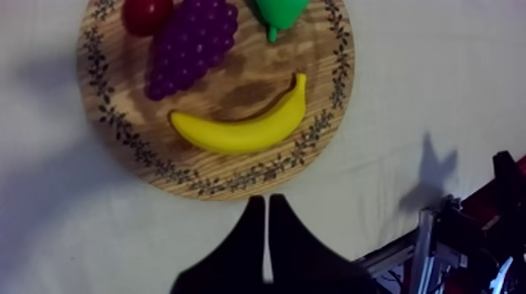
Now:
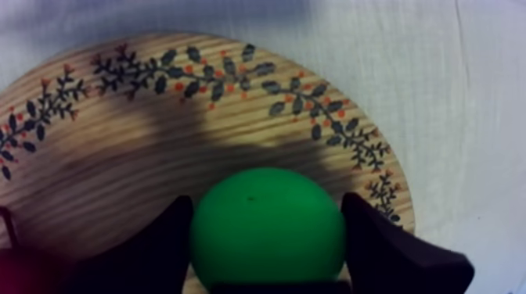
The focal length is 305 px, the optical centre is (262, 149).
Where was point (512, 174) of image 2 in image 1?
[418, 28]
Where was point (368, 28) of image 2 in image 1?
out of view
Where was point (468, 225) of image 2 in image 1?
[392, 47]
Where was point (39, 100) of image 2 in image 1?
out of view
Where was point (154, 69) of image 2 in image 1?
out of view
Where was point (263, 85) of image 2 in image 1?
out of view
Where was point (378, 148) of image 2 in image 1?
out of view
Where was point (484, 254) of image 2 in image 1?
[415, 81]
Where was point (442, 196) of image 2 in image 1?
[366, 19]
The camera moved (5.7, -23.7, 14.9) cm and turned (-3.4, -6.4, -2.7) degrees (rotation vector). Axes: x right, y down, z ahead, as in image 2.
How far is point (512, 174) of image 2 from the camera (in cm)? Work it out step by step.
Same point in image 1: (418, 28)
Lens distortion: too large to triangulate
Depth: about 23.2 cm
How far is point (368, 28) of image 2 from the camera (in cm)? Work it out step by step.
Same point in image 1: out of view, so can't triangulate
Depth: about 15.9 cm
